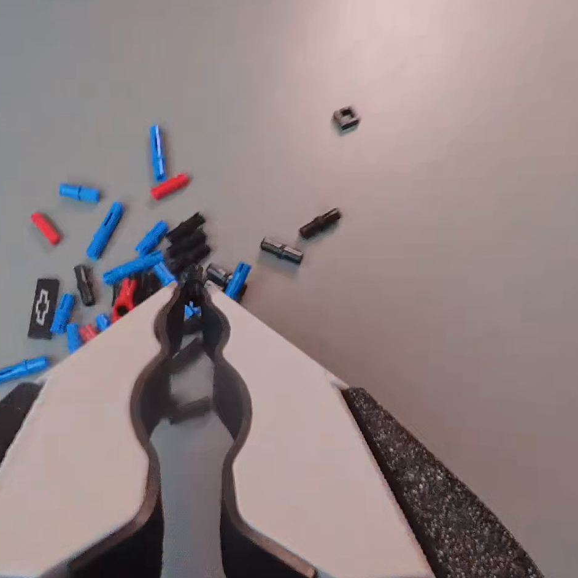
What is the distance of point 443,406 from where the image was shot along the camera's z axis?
0.17 meters

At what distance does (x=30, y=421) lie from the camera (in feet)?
0.26

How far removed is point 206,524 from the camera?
0.15m

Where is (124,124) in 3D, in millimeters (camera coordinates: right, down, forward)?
(-71, -67, 207)

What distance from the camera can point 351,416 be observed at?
91 millimetres

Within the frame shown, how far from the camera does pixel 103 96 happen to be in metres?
0.21

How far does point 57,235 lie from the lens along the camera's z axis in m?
0.18

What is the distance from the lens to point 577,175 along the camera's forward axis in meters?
0.21

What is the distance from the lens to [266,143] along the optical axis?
20.8 centimetres

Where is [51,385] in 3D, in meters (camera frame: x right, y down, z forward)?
(-0.046, 0.019, 0.087)

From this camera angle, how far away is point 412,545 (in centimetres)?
6.8
